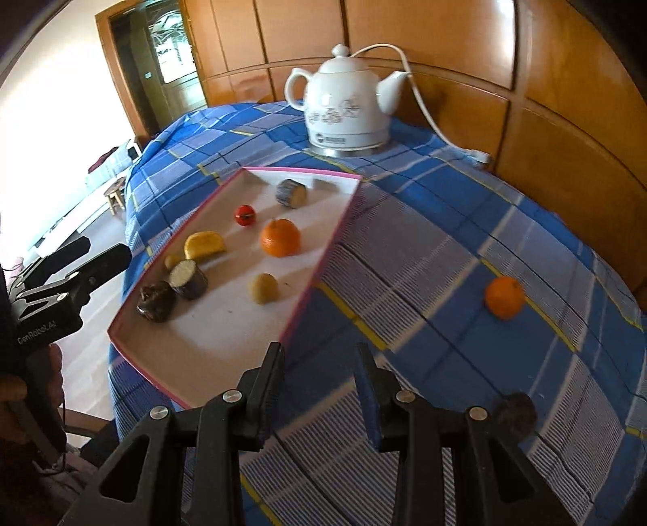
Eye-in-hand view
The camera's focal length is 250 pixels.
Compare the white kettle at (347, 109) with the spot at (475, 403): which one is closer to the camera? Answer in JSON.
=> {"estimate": "spot at (475, 403)"}
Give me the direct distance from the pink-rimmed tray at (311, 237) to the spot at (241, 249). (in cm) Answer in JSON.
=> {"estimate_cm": 8.1}
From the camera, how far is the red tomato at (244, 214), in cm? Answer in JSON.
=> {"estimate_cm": 27.8}
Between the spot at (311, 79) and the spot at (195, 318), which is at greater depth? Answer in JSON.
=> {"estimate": "spot at (311, 79)"}
